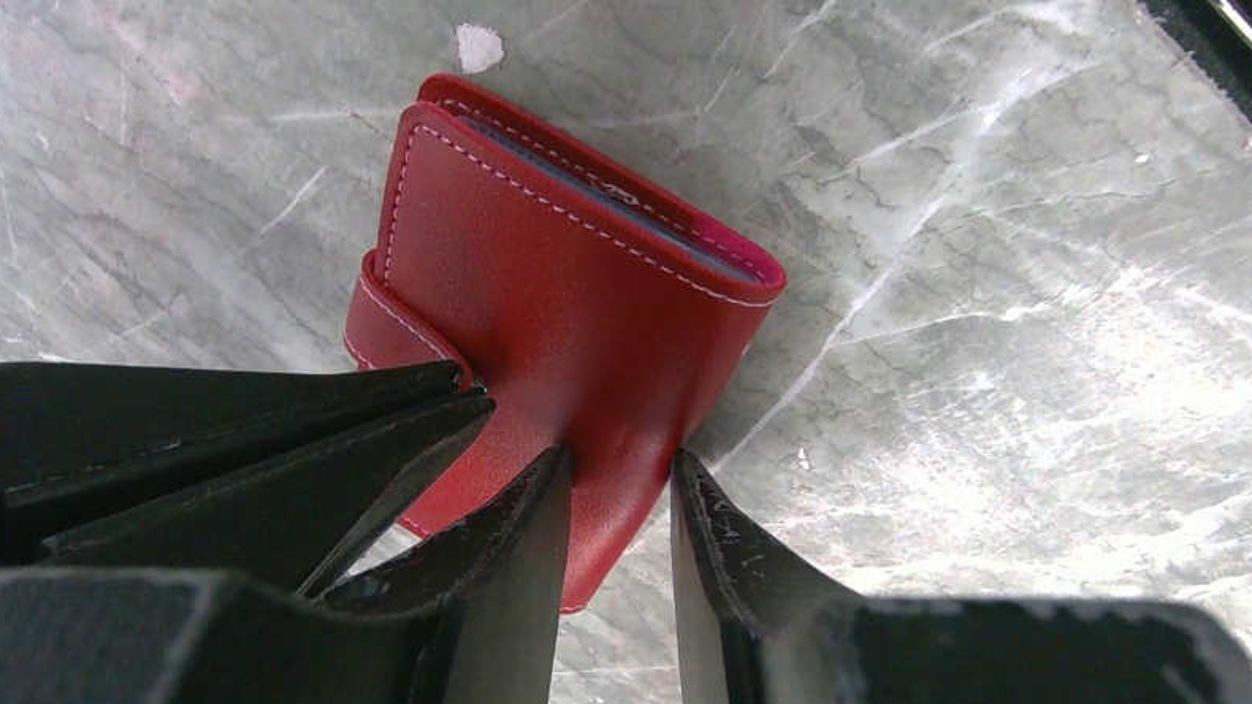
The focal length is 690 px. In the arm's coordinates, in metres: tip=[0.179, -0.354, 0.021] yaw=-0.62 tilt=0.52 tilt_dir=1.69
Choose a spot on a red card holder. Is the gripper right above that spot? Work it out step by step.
Red card holder: pixel (550, 276)
Spot straight below the gripper: (621, 464)
Offset right in the picture ~ -0.011 m
Offset up in the picture ~ 0.044 m
Picture right, in the arm's axes = (cos(yaw), sin(yaw)) = (cos(-0.62), sin(-0.62)) = (0.814, -0.581)
Picture up, in the arm's axes = (-sin(yaw), cos(yaw)) = (0.581, 0.814)
Move = offset right * picture right + offset up * picture up = -0.011 * (0.814, -0.581) + 0.044 * (0.581, 0.814) = (0.017, 0.042) m
New position = tip + move = (0.179, -0.354) + (0.017, 0.042) = (0.196, -0.312) m
Distance to move = sqrt(0.017**2 + 0.042**2) = 0.045 m
Lined up (within 0.02 m)? 0.045 >= 0.02, so no
